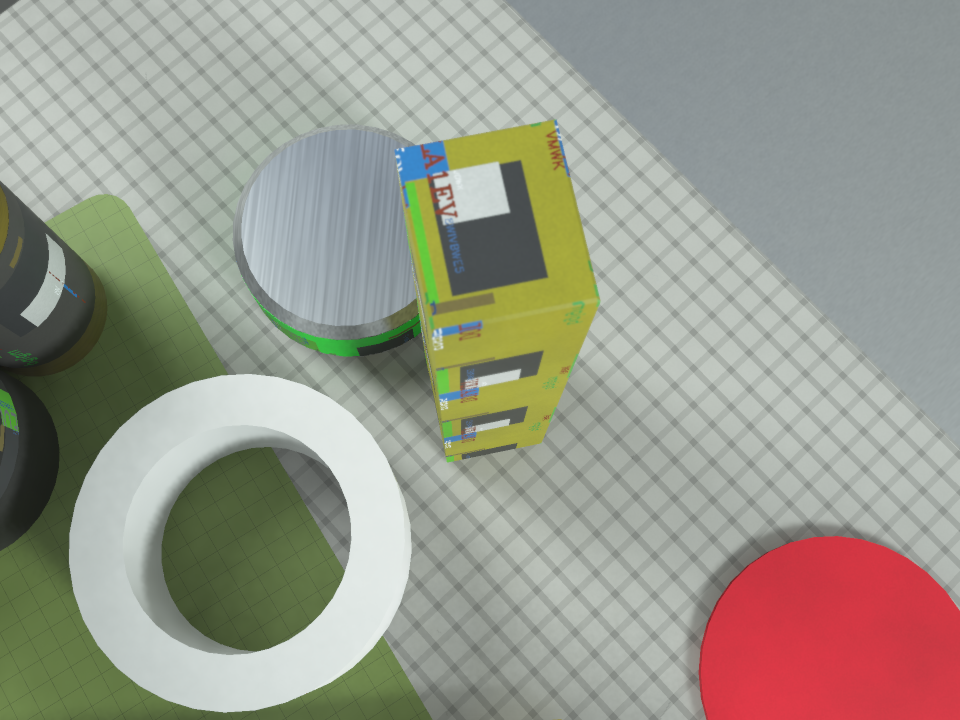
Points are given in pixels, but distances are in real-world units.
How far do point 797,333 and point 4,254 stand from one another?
0.290m

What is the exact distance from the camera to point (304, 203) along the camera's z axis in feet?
1.351

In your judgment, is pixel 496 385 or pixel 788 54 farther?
pixel 788 54

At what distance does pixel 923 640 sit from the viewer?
1.338 ft

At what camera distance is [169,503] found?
1.358 ft

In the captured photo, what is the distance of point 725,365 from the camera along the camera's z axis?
0.435 m

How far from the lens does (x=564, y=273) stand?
9.45 inches

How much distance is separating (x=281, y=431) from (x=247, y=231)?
80 mm

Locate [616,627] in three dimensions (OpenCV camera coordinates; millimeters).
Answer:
(51, 99, 412)

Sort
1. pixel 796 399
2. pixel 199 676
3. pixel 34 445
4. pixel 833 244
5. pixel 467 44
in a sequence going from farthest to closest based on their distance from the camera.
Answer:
1. pixel 833 244
2. pixel 467 44
3. pixel 796 399
4. pixel 34 445
5. pixel 199 676

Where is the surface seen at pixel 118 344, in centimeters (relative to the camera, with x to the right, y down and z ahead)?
(-14.2, -0.6, 43.4)

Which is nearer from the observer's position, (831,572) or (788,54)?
(831,572)

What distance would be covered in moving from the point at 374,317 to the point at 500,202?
0.165 m

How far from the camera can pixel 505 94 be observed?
18.16 inches

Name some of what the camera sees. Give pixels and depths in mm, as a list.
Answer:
- can (330, 241): 408 mm
- box (497, 281): 239 mm

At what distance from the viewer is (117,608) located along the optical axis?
0.364 m

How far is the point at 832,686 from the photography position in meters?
0.404
